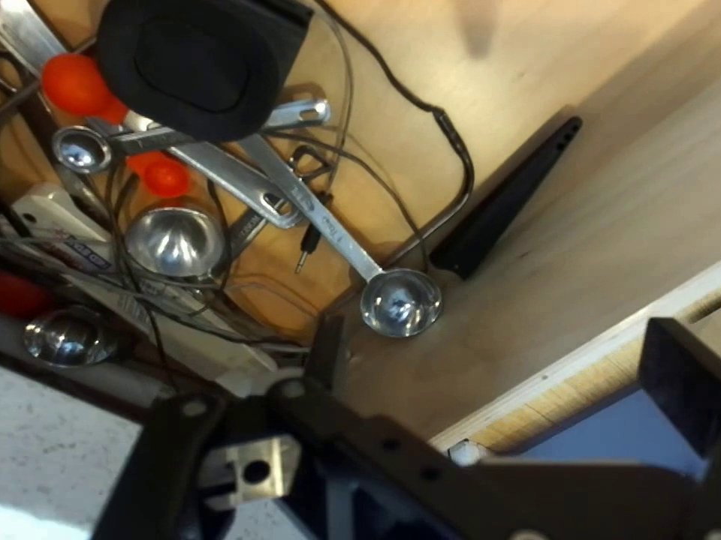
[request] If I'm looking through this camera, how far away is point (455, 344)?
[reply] 255 mm
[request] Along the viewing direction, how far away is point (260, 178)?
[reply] 236 mm
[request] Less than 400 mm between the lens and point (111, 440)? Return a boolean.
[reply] True
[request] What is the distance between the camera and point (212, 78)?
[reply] 187 mm
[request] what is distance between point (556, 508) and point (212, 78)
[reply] 165 mm
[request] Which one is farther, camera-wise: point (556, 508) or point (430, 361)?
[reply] Point (430, 361)
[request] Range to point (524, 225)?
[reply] 257 mm
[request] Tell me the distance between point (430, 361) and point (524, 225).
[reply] 79 mm
